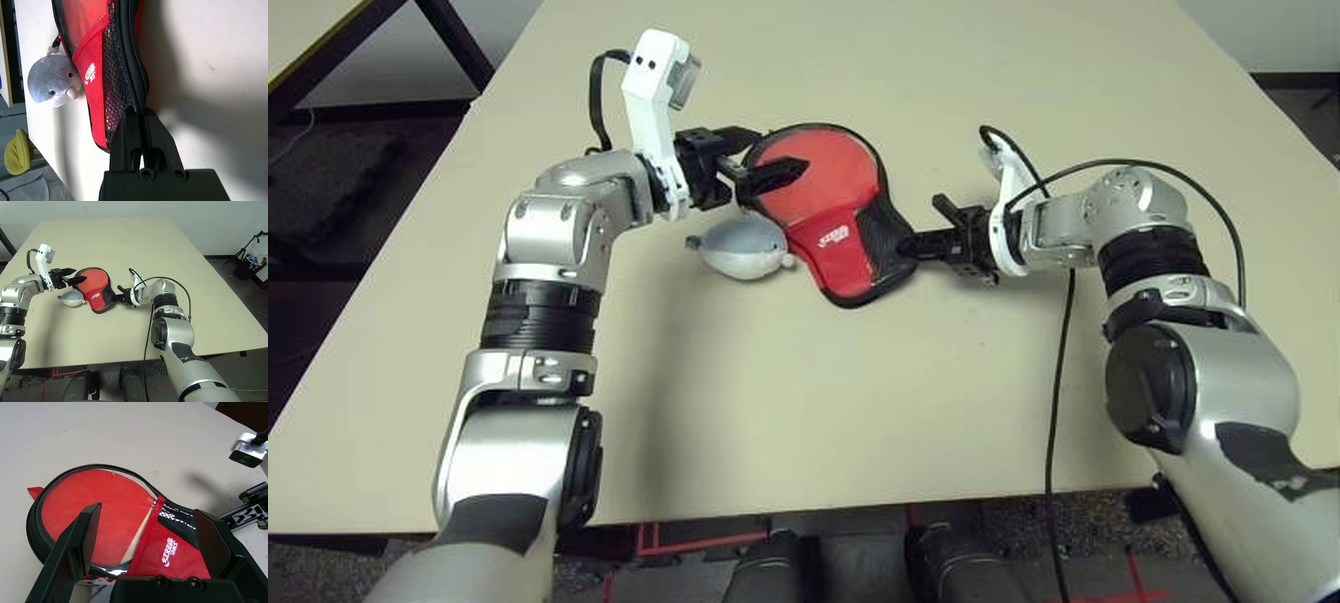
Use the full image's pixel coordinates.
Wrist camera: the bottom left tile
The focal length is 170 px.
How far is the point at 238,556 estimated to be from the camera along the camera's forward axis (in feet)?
0.253

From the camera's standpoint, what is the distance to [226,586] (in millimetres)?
59

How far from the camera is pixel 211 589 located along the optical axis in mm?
58

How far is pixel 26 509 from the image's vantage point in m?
0.226

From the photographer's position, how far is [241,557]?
76mm

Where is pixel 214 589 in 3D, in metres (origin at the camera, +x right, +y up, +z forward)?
(0.028, -0.030, 0.058)

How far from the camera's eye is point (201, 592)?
0.186 ft

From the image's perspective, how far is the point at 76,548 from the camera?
0.077m

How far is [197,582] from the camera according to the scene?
0.199 ft
